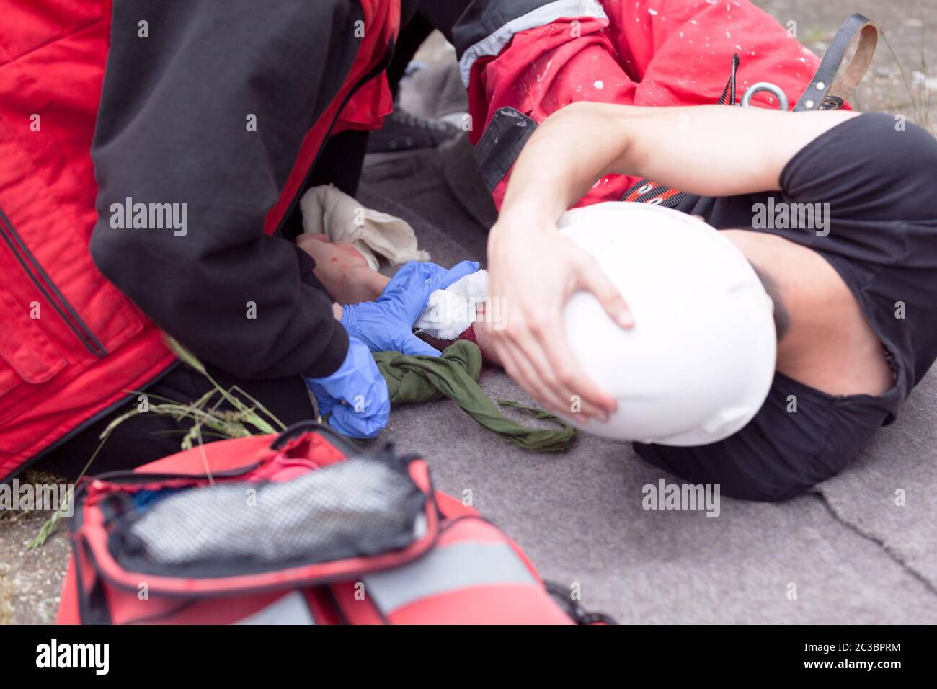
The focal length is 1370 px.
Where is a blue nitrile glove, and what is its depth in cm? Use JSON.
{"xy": [401, 308], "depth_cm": 141.5}
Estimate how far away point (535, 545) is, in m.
1.160
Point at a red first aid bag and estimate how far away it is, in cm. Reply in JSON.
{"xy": [293, 543], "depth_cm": 96.1}
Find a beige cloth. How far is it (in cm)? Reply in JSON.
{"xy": [359, 227], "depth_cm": 153.9}
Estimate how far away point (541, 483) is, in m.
1.243
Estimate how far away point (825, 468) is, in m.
1.178
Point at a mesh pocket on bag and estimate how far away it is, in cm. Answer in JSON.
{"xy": [277, 521], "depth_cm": 97.1}
